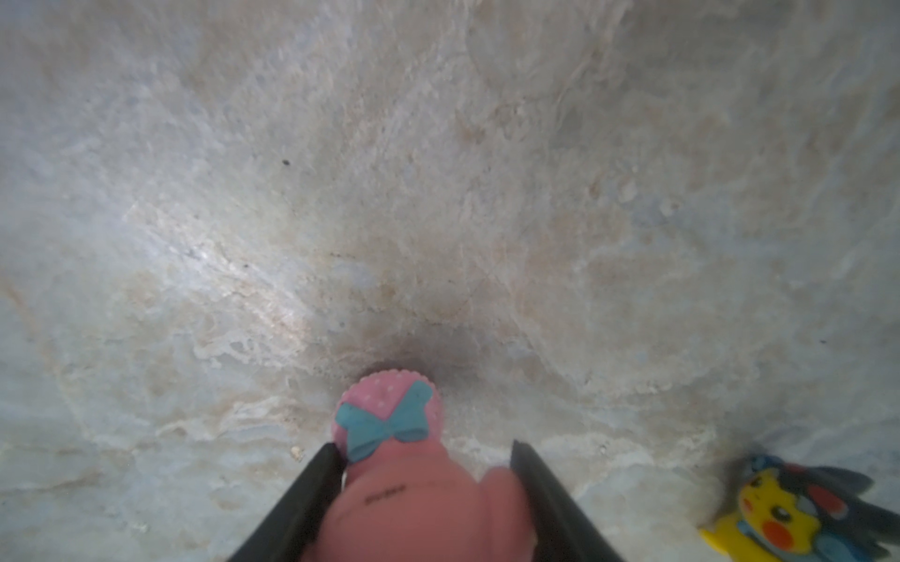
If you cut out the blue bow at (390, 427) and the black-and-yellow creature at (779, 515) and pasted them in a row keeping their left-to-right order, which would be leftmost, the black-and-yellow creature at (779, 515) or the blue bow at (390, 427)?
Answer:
the blue bow
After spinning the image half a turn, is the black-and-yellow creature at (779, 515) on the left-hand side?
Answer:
yes
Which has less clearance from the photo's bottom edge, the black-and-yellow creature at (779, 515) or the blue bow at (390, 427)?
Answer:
the black-and-yellow creature
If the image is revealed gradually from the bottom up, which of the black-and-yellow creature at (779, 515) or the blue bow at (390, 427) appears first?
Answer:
the black-and-yellow creature
